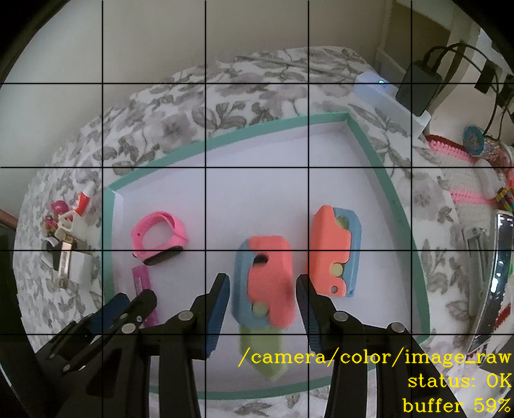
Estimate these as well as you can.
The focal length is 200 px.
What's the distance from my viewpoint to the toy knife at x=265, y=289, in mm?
109mm
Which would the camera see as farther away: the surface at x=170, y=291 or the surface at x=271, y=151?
The surface at x=271, y=151
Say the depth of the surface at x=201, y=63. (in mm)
288mm
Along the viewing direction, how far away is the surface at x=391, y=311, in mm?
138mm
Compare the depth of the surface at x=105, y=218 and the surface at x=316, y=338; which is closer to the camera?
The surface at x=316, y=338
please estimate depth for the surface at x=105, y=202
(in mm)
179mm
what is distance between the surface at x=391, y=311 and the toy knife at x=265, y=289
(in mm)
126mm
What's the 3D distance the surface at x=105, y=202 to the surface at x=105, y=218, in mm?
20mm
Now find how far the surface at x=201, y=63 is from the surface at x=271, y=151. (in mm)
299mm
